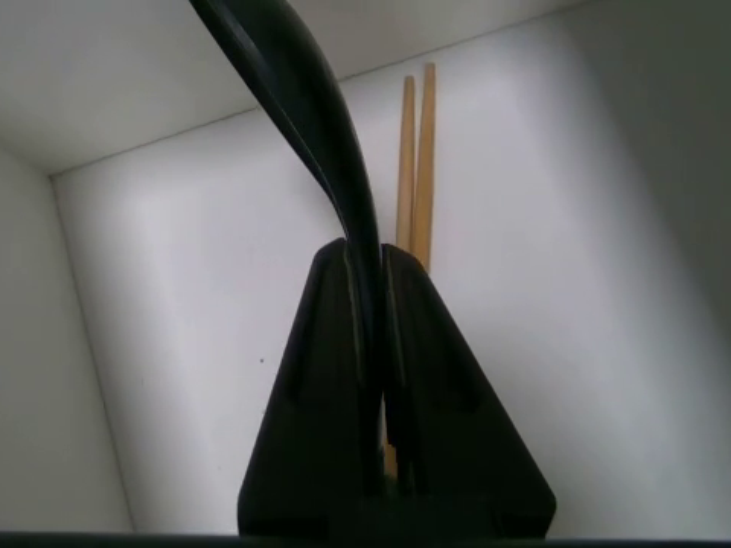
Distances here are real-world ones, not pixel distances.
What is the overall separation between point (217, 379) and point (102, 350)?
4.9 cm

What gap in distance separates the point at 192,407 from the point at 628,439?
0.179 m

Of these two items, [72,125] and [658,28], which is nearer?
[72,125]

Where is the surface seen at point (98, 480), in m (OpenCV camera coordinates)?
(-0.096, 0.074, 0.173)

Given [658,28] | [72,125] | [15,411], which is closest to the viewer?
[15,411]

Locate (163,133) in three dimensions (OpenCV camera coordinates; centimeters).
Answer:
(-8.7, -6.1, 20.8)

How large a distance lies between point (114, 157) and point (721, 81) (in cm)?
27.5

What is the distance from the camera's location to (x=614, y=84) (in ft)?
0.783

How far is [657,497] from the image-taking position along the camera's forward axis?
0.208 meters

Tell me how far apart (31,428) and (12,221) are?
0.245ft

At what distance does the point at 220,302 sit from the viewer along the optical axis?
0.207 meters

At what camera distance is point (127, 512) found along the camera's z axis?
186 millimetres

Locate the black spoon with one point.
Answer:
(300, 137)

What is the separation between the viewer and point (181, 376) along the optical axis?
0.656ft

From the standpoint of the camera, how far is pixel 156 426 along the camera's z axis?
195 millimetres

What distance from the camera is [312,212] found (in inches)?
8.44

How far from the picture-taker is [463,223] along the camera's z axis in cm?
23.3

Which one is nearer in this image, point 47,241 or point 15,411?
point 15,411
